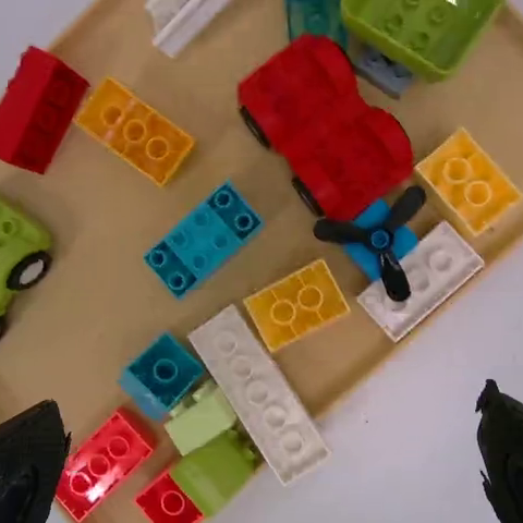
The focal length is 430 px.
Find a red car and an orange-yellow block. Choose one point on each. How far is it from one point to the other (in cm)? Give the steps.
Red car: pixel (345, 149), depth ≈ 22.0 cm
Orange-yellow block: pixel (145, 138), depth ≈ 23.4 cm
Gap in the image plane ≈ 10.8 cm
Depth gap = 23.4 - 22.0 = 1.4 cm
Straight-line distance = √(gap in the image plane² + depth gap²) = √(10.8² + 1.4²) = 10.9 cm
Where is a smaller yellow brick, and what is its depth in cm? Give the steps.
Position in the image: (476, 193)
Edge pixels: (436, 149), (497, 220)
Size in pixels = √((497 - 436)² + (220 - 149)²) = 94 px
Physical size ≈ 4.7 cm
Distance = focal length · physical size / size in pixels = 430 · 4.7 / 94 = 21.5 cm
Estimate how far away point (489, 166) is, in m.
0.215
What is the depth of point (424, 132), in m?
0.239
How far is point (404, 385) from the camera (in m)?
0.244
